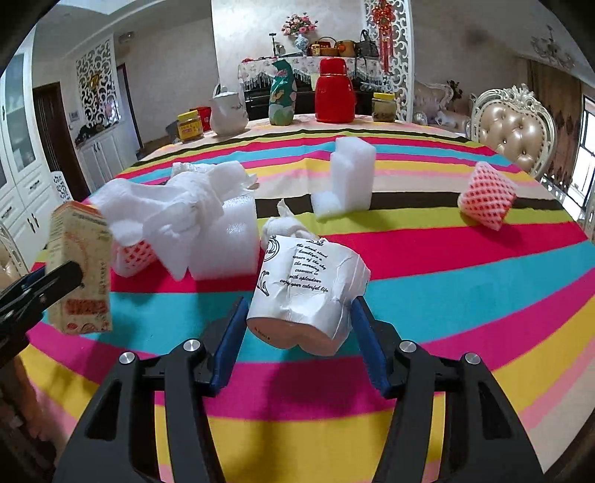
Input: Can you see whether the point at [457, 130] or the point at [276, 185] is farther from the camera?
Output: the point at [457, 130]
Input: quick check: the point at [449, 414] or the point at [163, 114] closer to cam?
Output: the point at [449, 414]
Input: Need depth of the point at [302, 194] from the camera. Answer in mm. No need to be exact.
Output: 309 millimetres
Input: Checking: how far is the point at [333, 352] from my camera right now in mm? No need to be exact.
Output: 114 millimetres
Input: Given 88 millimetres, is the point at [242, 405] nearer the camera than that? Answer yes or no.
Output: no
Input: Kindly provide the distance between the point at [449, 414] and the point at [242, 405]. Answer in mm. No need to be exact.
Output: 118 millimetres
